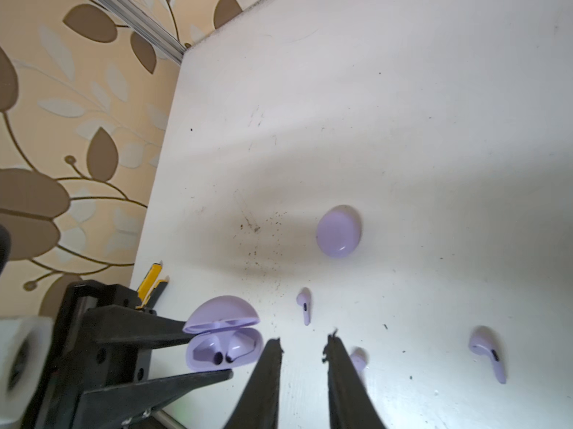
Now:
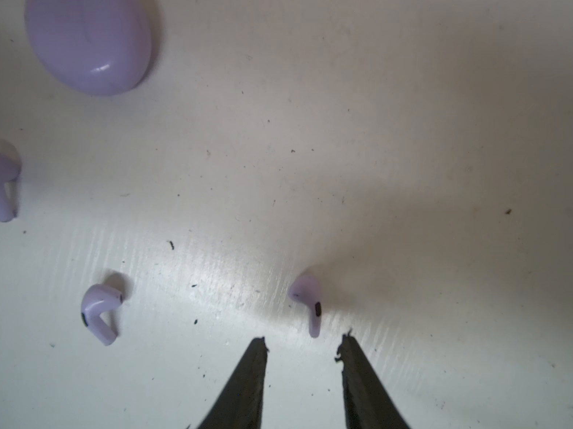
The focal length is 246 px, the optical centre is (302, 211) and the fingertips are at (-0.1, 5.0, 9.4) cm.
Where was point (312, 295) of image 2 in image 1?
[487, 345]
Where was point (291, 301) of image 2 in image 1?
[474, 354]
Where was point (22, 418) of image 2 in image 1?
out of view
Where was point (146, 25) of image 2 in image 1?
[356, 224]
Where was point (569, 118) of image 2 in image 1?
out of view
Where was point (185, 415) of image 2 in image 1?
out of view
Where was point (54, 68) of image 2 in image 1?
[326, 252]
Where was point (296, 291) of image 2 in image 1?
[474, 343]
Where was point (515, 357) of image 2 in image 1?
out of view
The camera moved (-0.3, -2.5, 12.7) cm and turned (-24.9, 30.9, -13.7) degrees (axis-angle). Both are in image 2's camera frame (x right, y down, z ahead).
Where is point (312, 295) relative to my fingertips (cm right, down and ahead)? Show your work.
In image 1: (487, 345)
Lens distortion: small, but non-square pixels can throw off triangulation
Depth by eye ≈ 12.3 cm
Right of the camera ≈ 0.5 cm
Down from the camera ≈ 3.9 cm
From the fingertips = (right, down, depth) - fingertips = (0.5, 3.9, 12.3) - (-0.1, 5.0, 9.4) = (0.6, -1.1, 2.9) cm
Between the fingers? no
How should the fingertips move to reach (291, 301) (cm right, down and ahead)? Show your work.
In image 1: (474, 354)
Lens distortion: small, but non-square pixels can throw off triangulation
Depth by eye ≈ 13.3 cm
Right of the camera ≈ -0.6 cm
Down from the camera ≈ 4.5 cm
From the fingertips = (right, down, depth) - fingertips = (-0.6, 4.5, 13.3) - (-0.1, 5.0, 9.4) = (-0.5, -0.5, 3.9) cm
Between the fingers? no
